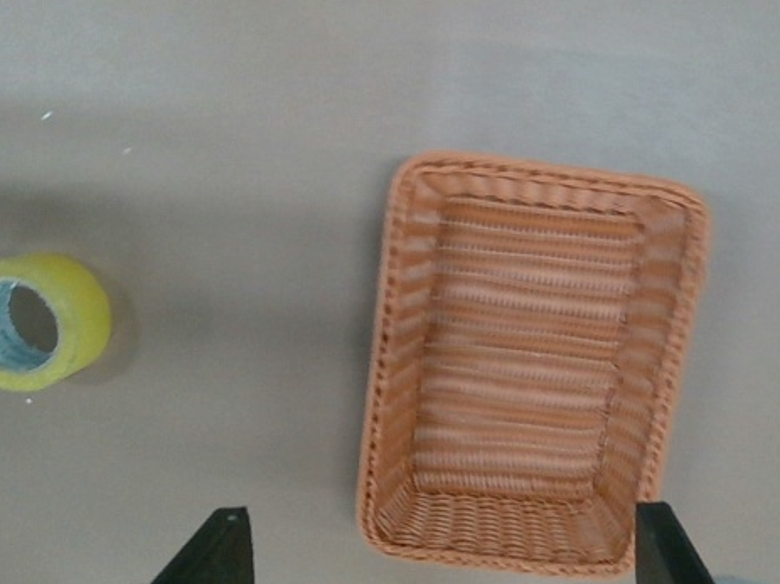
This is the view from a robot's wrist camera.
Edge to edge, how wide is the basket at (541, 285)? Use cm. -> 24.5 centimetres
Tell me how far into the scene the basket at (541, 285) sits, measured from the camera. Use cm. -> 56.4 centimetres
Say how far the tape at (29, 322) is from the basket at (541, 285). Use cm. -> 45.3 centimetres
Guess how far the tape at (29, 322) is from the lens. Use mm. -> 571 millimetres
